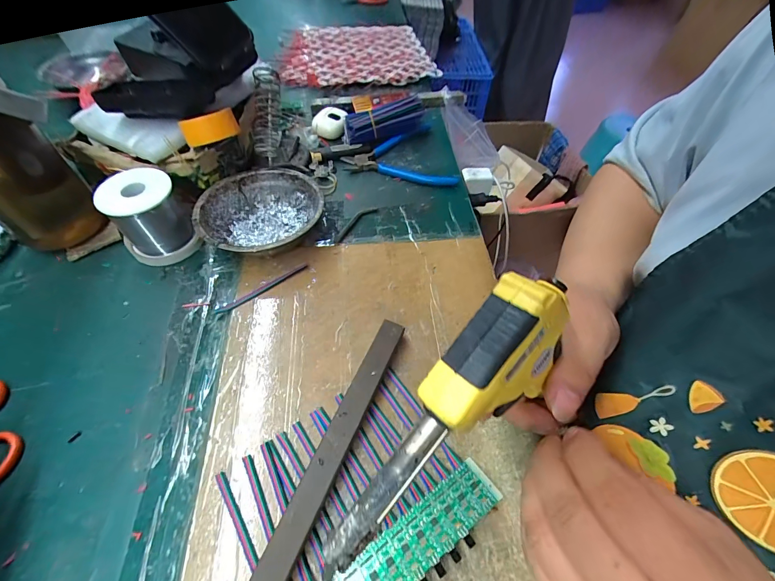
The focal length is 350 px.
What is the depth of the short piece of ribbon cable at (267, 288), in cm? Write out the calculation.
Opposite edges: (215, 313), (308, 266)
Actual size parallel to the image plane: about 10.2 cm
Size in the image = sqrt((308 - 215)^2 + (313 - 266)^2) = 104 px
Distance from the camera = focal length * actual size / size in the image = 350 * 10.2 / 104 = 34.3 cm
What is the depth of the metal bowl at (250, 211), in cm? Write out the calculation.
Opposite edges: (193, 209), (324, 209)
Actual size parallel to the image plane: about 13.9 cm
Size in the image = 324 - 193 = 131 px
Distance from the camera = focal length * actual size / size in the image = 350 * 13.9 / 131 = 37.1 cm
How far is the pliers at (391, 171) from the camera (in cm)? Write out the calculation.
Opposite edges: (341, 157), (459, 182)
Actual size parallel to the image plane: about 16.5 cm
Size in the image = sqrt((459 - 341)^2 + (182 - 157)^2) = 121 px
Distance from the camera = focal length * actual size / size in the image = 350 * 16.5 / 121 = 47.7 cm
